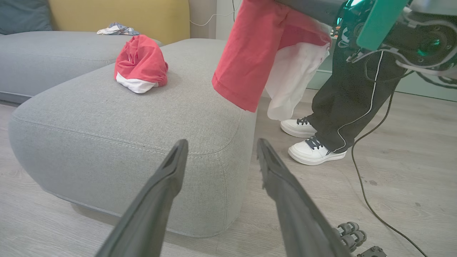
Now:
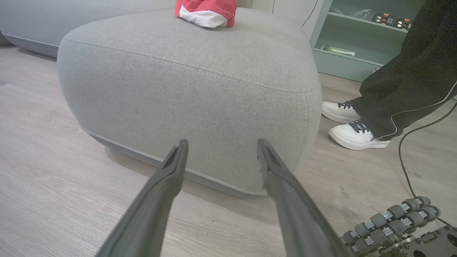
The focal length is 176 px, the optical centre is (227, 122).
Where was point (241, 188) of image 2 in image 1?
[186, 233]
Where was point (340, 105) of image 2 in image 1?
[298, 121]
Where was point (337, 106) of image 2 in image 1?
[296, 123]
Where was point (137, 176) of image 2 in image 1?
[101, 225]
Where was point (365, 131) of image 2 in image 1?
[319, 147]
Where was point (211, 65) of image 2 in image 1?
[134, 138]
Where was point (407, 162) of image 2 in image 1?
[364, 171]
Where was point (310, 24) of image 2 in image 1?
hidden
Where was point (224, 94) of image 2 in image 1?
[146, 162]
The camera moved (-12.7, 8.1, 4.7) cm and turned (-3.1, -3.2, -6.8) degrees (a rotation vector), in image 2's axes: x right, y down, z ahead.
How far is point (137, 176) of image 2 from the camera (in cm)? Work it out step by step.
Same point in image 1: (101, 225)
Lens distortion: too large to triangulate
Depth: about 48.2 cm
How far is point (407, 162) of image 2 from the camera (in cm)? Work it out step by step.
Same point in image 1: (364, 171)
Lens distortion: too large to triangulate
Depth: about 68.4 cm
